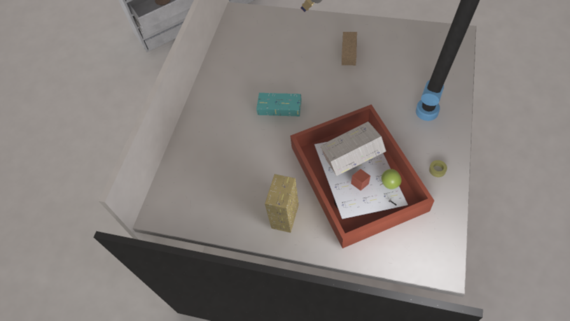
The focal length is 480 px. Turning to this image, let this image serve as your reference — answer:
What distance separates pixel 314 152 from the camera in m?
1.620

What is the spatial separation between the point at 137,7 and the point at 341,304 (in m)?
2.138

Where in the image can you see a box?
(278, 104)

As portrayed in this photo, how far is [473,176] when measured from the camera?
232.9 centimetres

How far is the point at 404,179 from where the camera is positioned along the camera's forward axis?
5.047 feet

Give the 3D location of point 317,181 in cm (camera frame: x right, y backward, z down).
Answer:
(10.0, -147.8, 6.6)

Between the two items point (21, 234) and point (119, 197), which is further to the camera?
point (21, 234)

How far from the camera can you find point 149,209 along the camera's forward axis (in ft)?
5.119

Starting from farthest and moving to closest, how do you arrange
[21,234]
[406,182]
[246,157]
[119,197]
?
[21,234] → [246,157] → [406,182] → [119,197]

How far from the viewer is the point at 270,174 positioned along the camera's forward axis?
1.592 m

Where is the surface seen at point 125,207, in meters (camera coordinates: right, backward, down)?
(-0.492, -1.463, 0.146)

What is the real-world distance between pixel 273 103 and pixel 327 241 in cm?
54.3

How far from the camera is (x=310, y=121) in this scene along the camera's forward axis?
66.57 inches

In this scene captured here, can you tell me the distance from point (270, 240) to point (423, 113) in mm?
680

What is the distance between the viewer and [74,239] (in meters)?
2.330

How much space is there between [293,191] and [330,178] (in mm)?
169

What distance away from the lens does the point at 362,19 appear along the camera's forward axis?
1.935m

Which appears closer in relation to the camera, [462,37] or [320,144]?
[462,37]
